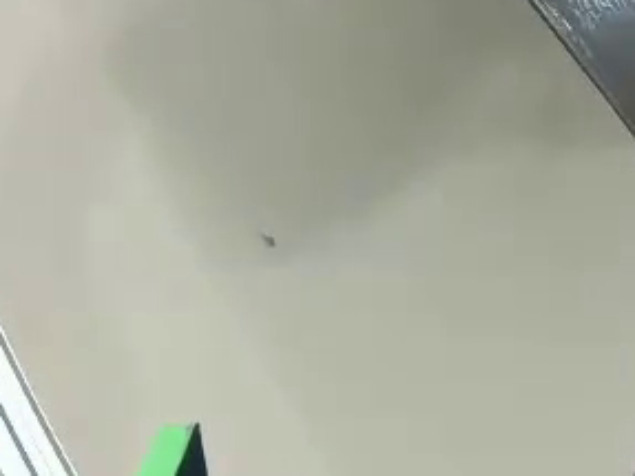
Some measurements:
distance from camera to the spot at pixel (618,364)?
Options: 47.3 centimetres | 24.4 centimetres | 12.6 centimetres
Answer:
47.3 centimetres
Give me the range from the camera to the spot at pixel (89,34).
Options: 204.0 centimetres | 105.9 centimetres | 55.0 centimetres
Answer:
55.0 centimetres
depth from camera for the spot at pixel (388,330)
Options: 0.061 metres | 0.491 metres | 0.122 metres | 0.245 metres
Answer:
0.491 metres
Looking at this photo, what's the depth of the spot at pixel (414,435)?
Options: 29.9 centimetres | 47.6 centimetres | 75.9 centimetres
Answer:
47.6 centimetres
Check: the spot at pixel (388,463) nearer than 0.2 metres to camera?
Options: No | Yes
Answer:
No
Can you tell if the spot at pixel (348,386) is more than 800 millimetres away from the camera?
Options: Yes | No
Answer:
No
